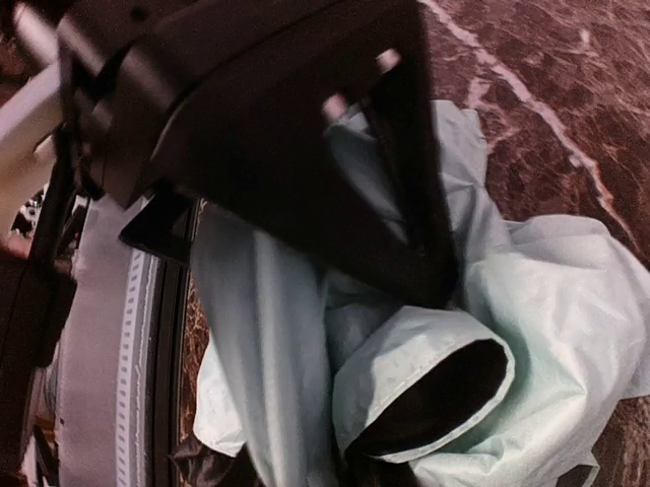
**Need depth of the point at x=284, y=365 from the camera. Measure in m.**
0.069

**Tell me the distance between the point at x=284, y=365 and the mint cloth seen at x=569, y=294. Measure in m.**
0.069

**What depth does the camera see the mint cloth seen at x=569, y=294 at (m)?**
0.068

**how far is the point at x=312, y=175 from the point at x=492, y=390 in real life
Measure in m.**
0.063

**Let me check the distance from the point at x=391, y=467 to the point at x=419, y=347. Measure in m.**
0.027

**Camera distance of the point at x=429, y=355 (m)?**
0.068

**What is the distance between the camera and the point at x=419, y=347 (m)?**
0.070

**How far away from the viewer does the point at x=312, y=175 sit (m)?**
0.059

